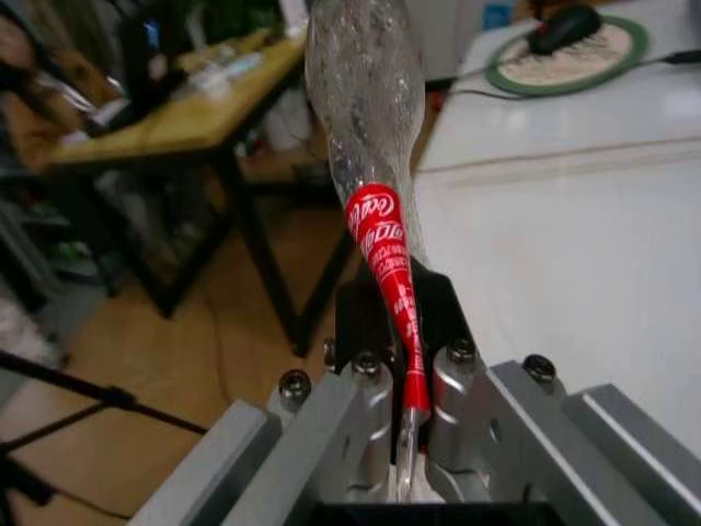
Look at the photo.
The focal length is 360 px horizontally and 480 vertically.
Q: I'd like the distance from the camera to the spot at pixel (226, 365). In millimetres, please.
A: 1489
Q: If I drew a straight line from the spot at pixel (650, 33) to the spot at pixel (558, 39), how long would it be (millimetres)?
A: 113
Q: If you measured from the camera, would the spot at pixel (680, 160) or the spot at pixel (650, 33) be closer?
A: spot at pixel (680, 160)
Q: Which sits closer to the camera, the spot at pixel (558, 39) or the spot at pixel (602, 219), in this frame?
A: spot at pixel (602, 219)
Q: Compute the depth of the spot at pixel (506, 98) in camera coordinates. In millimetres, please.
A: 518
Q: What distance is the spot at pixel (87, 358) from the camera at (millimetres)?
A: 1803
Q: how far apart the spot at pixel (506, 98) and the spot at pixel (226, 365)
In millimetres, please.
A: 1330
